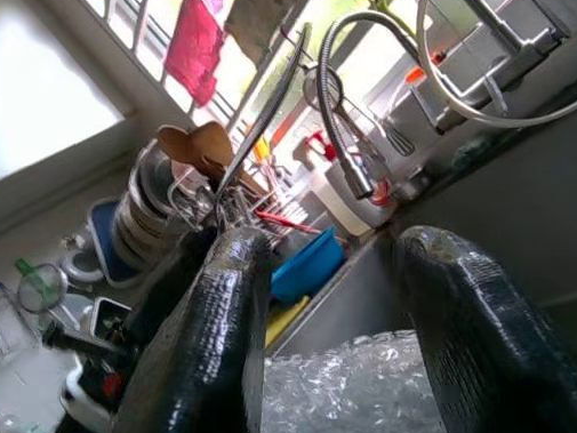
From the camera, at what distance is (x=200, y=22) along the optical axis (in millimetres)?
870

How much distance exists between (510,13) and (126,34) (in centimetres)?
84.3

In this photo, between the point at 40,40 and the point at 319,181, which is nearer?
the point at 319,181

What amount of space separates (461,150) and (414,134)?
10.1 cm

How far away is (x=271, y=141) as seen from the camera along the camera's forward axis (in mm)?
958

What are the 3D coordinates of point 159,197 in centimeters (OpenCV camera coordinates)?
(-26.4, -4.0, 92.7)

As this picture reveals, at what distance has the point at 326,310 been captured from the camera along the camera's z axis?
2.122ft

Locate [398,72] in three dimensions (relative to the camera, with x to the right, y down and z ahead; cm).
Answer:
(17.8, -23.4, 72.5)

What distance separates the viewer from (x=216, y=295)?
6.7 centimetres

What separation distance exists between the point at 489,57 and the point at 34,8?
1092 millimetres

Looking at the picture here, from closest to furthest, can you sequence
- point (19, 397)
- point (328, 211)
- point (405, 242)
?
point (405, 242)
point (328, 211)
point (19, 397)

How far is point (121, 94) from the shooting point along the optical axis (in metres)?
1.131

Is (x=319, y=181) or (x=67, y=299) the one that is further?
(x=67, y=299)

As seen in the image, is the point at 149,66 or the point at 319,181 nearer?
the point at 319,181

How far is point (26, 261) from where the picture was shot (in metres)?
1.135

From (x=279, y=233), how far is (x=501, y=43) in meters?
0.519

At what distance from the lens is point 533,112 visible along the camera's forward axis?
0.540m

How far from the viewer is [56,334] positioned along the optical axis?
24.5 centimetres

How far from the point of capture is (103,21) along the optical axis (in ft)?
3.384

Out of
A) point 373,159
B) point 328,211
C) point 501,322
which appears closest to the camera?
point 501,322

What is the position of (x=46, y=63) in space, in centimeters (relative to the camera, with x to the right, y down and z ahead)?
(-58.0, -36.7, 107.8)

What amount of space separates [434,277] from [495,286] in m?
0.012

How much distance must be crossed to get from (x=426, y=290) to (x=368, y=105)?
0.713 m
